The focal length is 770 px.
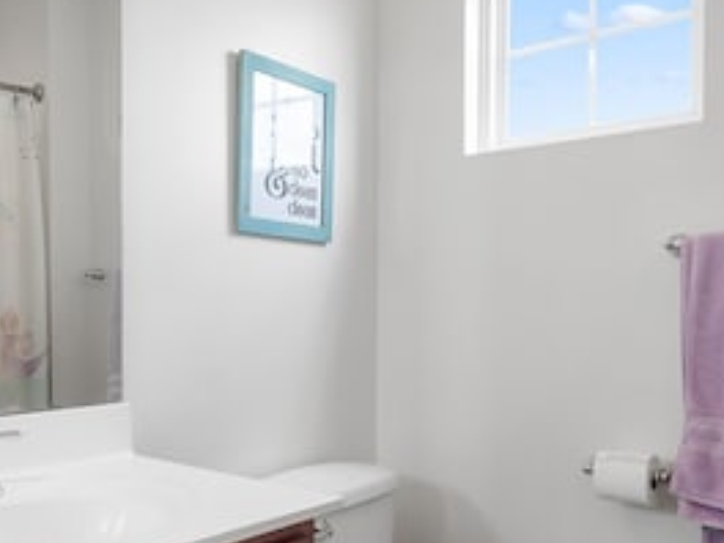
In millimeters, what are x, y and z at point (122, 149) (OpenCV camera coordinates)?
(-507, -254, 1561)

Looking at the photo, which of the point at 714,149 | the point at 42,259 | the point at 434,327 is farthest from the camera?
the point at 434,327

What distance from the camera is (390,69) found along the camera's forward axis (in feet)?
7.43

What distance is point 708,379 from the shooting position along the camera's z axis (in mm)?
1698

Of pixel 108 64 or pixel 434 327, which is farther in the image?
pixel 434 327

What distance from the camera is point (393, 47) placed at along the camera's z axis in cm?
226

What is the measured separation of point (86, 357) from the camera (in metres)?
1.49

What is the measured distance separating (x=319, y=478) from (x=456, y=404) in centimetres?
46

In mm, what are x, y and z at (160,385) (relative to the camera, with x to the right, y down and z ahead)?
(-445, 248, 1628)

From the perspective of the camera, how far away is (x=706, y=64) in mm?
1798

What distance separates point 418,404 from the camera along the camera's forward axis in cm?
219

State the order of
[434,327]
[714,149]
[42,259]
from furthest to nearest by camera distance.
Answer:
[434,327], [714,149], [42,259]

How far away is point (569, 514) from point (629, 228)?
27.7 inches

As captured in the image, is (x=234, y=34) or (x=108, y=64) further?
(x=234, y=34)

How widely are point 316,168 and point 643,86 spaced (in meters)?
0.82

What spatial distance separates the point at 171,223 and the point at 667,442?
1.22 m

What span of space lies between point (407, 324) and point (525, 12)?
0.92m

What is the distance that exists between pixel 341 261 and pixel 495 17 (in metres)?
0.80

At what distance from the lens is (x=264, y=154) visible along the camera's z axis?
1881 mm

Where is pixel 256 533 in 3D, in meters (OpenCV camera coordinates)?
(-0.16, 0.38, 1.10)

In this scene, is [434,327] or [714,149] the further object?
[434,327]

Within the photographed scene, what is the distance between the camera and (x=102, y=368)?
151cm

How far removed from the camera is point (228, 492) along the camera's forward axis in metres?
1.26
